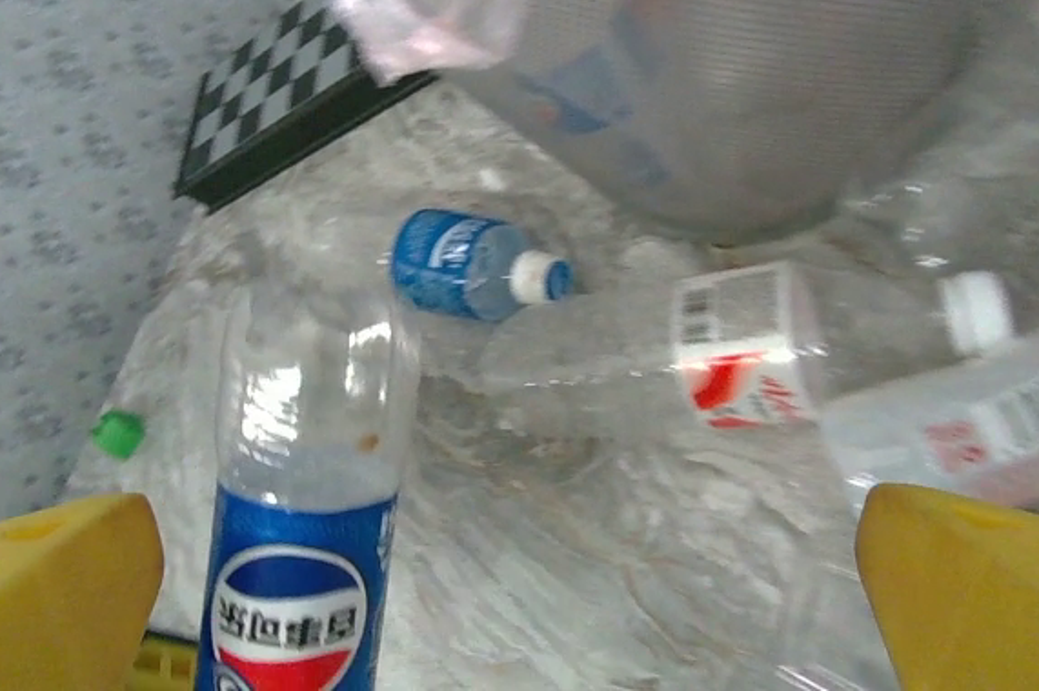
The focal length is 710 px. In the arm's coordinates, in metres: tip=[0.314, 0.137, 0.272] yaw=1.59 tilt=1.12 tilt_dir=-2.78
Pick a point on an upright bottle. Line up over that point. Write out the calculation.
Upright bottle: at (306, 548)
Spot straight below the gripper: (898, 635)
Offset right in the image: about -0.116 m
Offset up in the image: about 0.019 m
Image right, in the arm's axes = (cos(yaw), sin(yaw)) = (cos(1.59), sin(1.59)) = (-0.019, 1.000)
Image up, in the arm's axes = (-sin(yaw), cos(yaw)) = (-1.000, -0.019)
Move = offset right * image right + offset up * image up = -0.116 * (-0.019, 1.000) + 0.019 * (-1.000, -0.019) = (-0.017, -0.116) m
Target = tip + move = (0.314, 0.137) + (-0.017, -0.116) = (0.297, 0.021) m
Distance to move = sqrt((-0.017)^2 + (-0.116)^2) = 0.117 m
Lined up already (within 0.02 m)? 0.117 >= 0.02, so no
